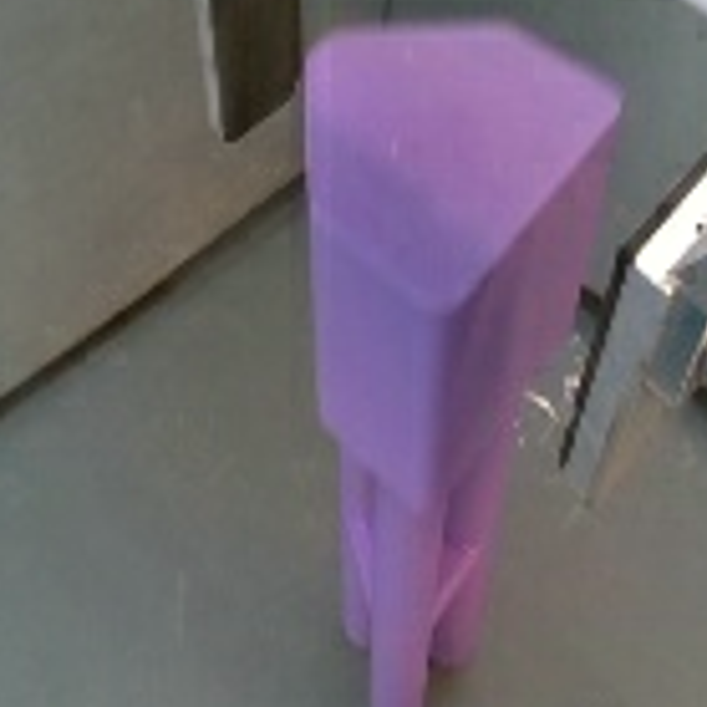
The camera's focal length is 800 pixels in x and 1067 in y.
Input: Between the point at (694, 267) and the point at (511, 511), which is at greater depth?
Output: point at (511, 511)
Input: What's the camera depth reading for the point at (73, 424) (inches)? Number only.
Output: 11.5
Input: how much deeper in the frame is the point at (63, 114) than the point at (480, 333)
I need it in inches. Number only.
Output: 6.8
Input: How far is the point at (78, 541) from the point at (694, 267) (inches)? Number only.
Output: 8.5
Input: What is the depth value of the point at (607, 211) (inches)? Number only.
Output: 12.4
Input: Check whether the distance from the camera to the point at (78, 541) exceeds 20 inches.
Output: Nope
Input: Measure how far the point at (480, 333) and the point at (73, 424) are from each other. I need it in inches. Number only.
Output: 8.2
